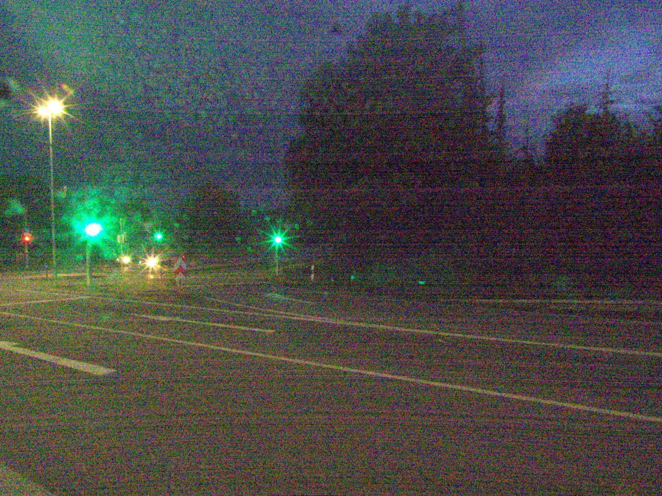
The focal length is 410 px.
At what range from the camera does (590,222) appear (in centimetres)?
1587

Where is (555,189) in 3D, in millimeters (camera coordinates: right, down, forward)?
(8664, -2151, 16249)

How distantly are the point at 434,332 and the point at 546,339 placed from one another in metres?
2.06

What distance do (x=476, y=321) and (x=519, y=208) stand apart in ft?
29.7

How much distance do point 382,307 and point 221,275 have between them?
18.3 meters

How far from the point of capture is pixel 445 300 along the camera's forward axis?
1433 centimetres

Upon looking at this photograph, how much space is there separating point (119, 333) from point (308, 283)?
12.3 metres

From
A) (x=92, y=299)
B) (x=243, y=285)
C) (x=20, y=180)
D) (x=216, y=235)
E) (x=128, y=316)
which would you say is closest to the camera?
(x=128, y=316)

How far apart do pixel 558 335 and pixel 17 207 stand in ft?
211

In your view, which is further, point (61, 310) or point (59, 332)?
point (61, 310)

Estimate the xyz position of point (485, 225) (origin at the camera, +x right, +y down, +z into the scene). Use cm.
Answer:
(658, -91, 1779)

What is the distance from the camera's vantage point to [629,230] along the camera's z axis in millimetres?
14636

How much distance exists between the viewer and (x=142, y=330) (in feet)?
26.0

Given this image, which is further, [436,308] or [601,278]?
[601,278]

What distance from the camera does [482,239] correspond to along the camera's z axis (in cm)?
1742

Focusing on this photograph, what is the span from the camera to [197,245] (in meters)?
60.6

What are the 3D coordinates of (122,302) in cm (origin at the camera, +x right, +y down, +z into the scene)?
(-667, 168, 1264)

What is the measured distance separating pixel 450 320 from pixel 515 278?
7820 mm

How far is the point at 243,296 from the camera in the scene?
49.2 ft

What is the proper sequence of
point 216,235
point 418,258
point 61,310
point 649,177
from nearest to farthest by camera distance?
point 61,310 → point 649,177 → point 418,258 → point 216,235

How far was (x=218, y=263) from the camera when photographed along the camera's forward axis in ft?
140

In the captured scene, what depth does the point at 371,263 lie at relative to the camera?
2243 cm

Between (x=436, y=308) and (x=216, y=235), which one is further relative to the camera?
(x=216, y=235)
